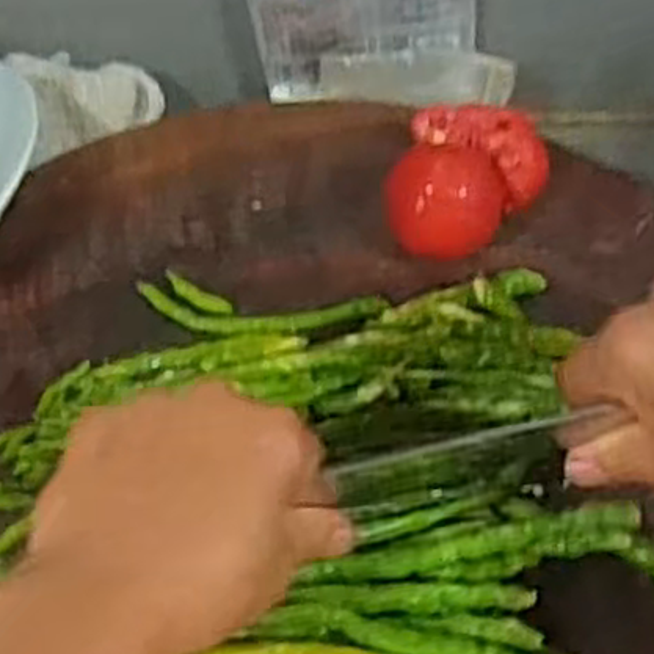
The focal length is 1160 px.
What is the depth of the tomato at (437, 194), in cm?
50.8
